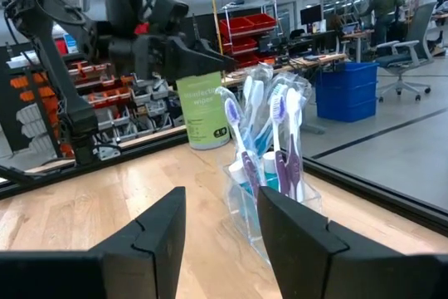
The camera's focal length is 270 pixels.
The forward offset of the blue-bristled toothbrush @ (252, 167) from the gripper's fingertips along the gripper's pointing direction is 16.5 centimeters.
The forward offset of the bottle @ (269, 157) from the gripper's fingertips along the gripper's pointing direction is 17.3 centimeters.
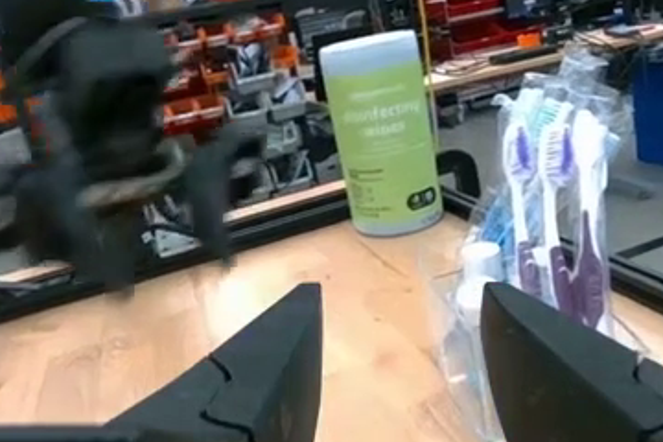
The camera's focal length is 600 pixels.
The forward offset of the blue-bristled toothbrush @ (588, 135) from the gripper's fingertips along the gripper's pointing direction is 16.8 centimeters.
